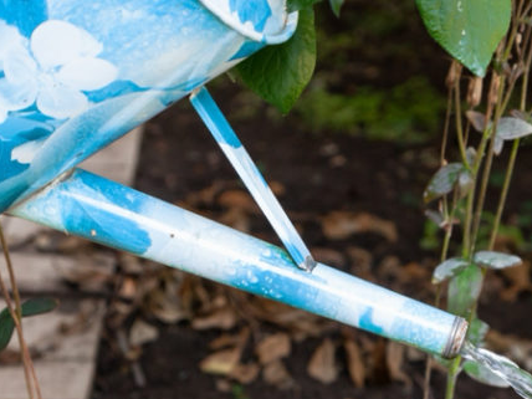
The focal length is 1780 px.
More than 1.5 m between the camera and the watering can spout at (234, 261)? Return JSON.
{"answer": false}
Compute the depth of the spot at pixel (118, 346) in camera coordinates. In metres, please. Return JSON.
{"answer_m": 1.645}
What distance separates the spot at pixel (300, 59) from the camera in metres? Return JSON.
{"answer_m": 0.950}
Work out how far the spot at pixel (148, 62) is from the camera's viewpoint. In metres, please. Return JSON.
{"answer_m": 0.829}
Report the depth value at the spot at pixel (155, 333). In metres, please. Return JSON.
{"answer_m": 1.669}
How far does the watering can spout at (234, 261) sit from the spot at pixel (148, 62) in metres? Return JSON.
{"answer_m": 0.127}
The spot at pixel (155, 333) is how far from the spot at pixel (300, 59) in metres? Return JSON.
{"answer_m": 0.761}
